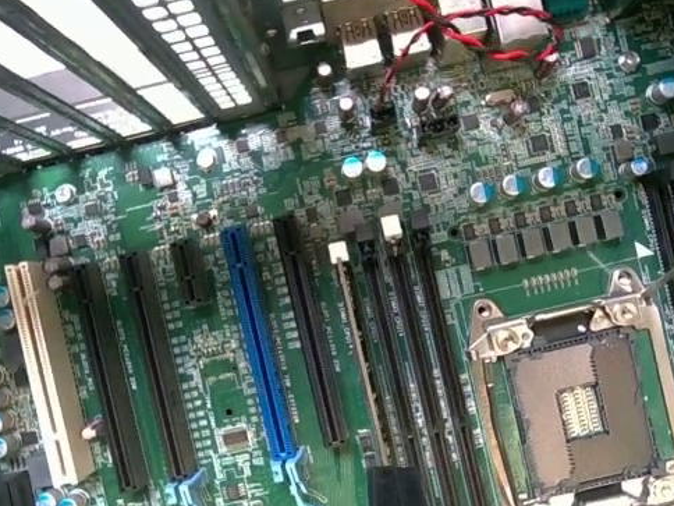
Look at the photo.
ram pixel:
(x=357, y=338)
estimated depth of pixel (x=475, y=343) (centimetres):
21.2
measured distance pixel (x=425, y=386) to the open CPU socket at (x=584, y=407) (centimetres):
6.4
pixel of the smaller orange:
smaller orange not visible
